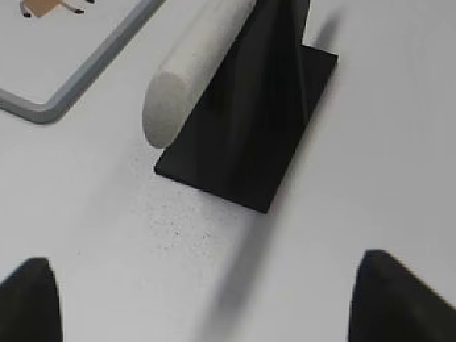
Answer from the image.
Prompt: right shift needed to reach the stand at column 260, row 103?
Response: yes

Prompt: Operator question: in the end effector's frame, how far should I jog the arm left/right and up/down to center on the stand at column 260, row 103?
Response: It's 0.037 metres to the right and 0.057 metres down.

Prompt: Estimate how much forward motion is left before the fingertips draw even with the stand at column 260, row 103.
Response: 0.287 metres along the approach axis.

